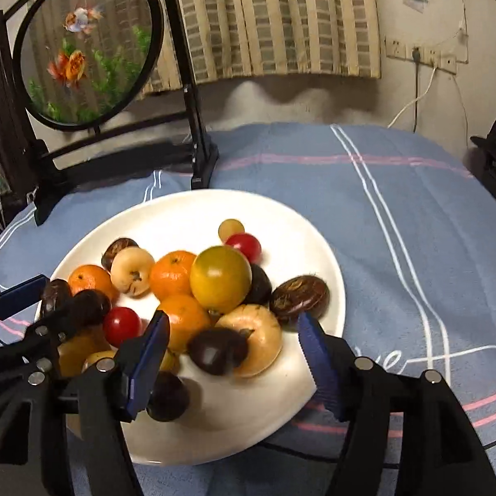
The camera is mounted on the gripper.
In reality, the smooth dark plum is 0.033 metres wide.
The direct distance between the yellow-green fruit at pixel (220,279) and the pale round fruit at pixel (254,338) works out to 0.040 metres.
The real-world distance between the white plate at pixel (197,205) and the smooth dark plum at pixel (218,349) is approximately 0.177 metres.
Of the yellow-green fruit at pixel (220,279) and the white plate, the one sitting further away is the white plate.
